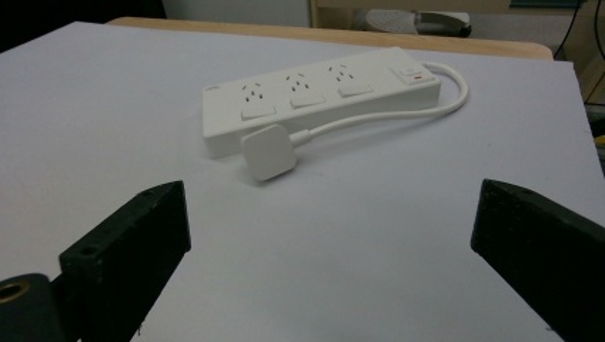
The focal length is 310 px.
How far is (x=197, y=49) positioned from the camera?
1.472 ft

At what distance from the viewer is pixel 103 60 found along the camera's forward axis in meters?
0.456

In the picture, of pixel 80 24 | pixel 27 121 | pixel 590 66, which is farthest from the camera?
pixel 590 66

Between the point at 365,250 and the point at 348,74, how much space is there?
17.8 cm

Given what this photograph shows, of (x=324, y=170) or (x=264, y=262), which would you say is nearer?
(x=264, y=262)

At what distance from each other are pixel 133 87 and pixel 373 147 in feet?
1.004

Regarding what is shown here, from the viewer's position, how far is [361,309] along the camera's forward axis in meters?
0.165

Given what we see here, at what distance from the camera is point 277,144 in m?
0.231

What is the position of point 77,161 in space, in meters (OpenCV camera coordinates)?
(-0.208, -0.009, 0.286)

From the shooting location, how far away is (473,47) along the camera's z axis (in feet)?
1.358

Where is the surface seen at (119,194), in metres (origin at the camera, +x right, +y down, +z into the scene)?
(-0.147, 0.018, 0.249)

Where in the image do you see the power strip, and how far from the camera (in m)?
(321, 96), 0.273 m

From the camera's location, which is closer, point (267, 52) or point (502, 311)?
point (502, 311)

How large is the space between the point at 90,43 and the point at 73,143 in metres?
0.307

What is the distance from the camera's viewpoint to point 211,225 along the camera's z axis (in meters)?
0.217

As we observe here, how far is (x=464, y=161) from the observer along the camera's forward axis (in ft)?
0.772

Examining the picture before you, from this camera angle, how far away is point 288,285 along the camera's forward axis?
180 millimetres

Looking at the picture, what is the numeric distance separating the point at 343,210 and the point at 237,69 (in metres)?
0.257
